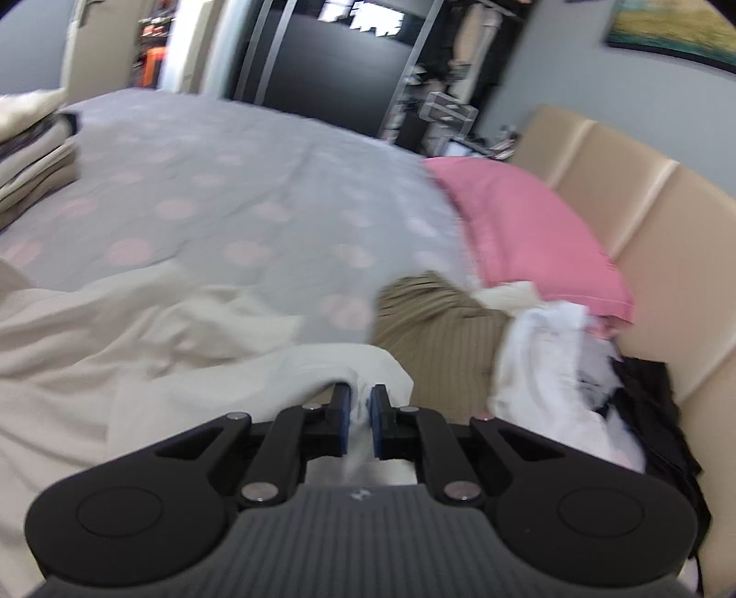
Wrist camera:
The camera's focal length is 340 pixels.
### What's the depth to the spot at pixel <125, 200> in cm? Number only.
47.5

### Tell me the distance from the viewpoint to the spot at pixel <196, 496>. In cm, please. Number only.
5.1

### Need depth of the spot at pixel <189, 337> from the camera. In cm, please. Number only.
28.3

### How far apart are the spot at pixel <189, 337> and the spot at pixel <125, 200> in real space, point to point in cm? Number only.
38.6

